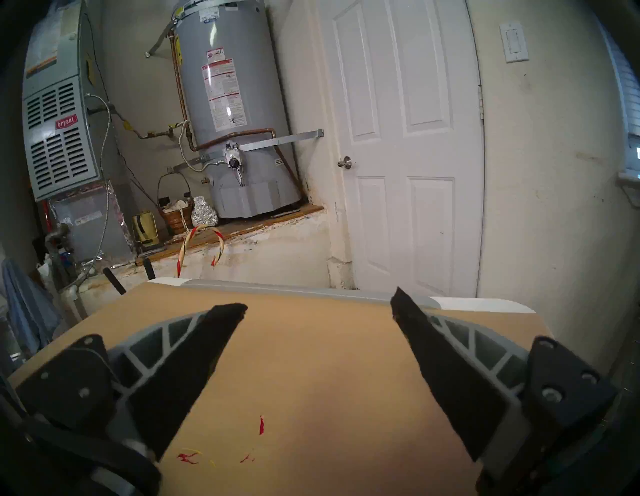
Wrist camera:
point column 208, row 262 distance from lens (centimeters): 126
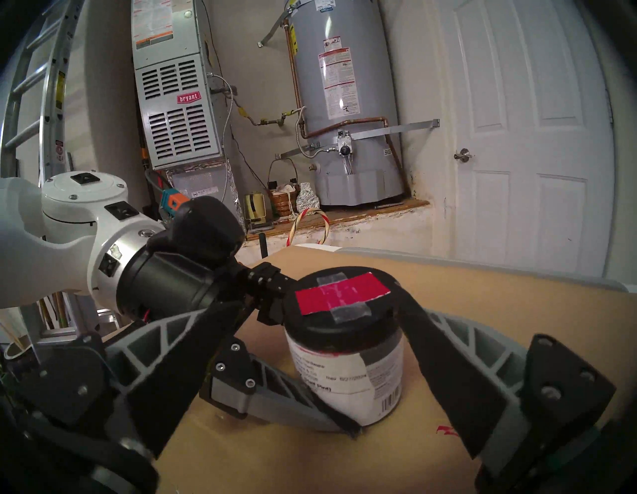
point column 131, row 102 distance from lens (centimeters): 133
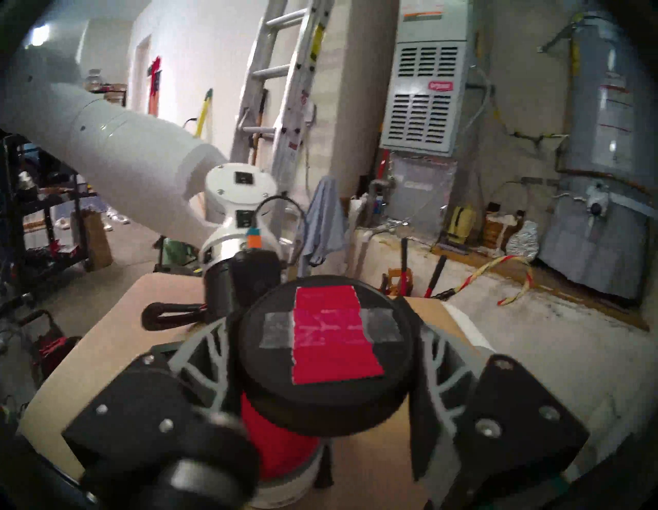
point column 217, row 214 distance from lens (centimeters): 25
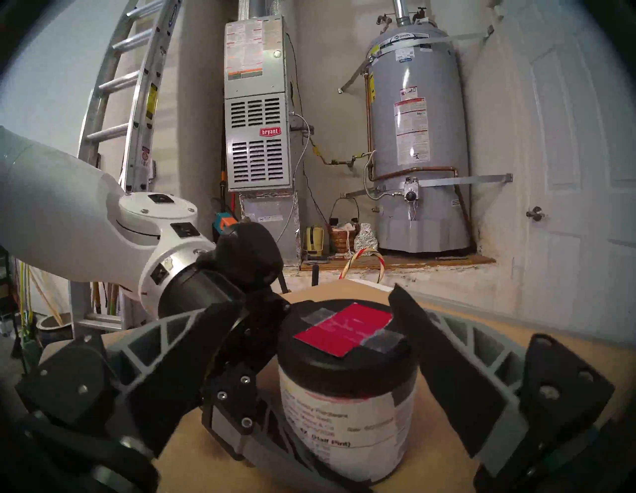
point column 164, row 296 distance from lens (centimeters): 17
